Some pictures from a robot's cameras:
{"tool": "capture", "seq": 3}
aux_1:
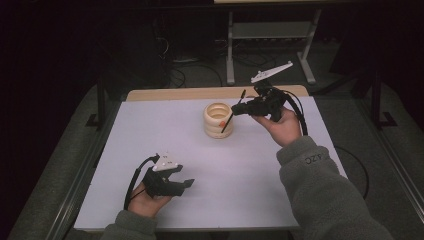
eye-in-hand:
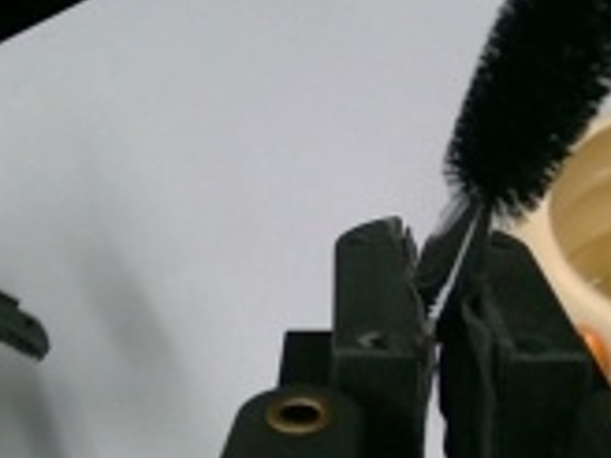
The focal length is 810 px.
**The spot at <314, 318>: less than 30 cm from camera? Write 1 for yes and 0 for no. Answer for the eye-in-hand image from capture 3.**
0

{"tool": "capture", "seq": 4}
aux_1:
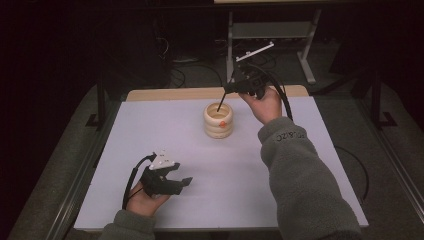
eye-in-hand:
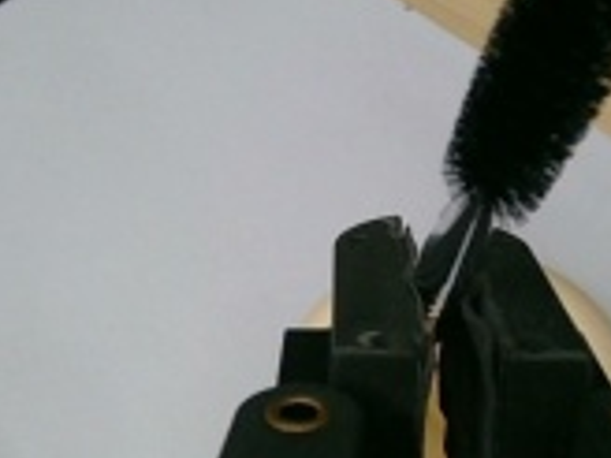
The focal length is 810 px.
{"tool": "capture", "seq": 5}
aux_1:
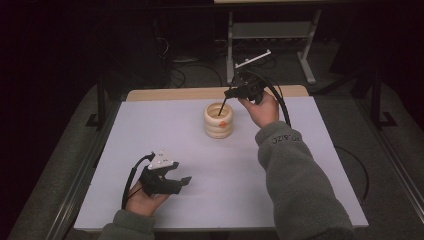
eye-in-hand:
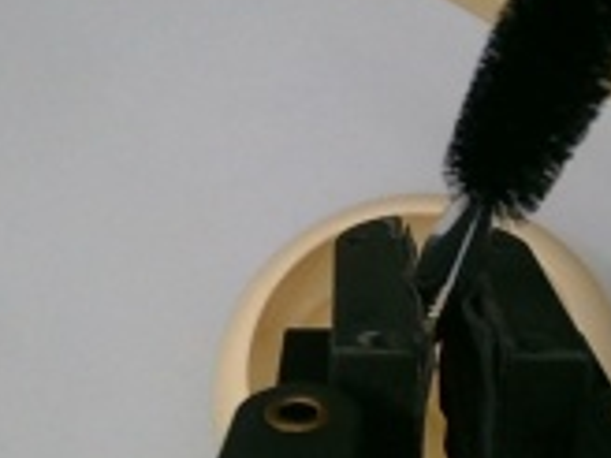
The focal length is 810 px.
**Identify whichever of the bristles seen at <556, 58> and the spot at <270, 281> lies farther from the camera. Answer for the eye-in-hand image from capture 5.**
the spot at <270, 281>

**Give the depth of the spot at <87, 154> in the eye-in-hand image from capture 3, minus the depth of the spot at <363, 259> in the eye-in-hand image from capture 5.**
35.1 cm

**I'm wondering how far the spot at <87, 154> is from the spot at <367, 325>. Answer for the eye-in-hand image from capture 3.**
roughly 39.5 cm

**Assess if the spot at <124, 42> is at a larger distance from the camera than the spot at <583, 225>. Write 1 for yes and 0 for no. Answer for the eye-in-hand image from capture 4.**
1

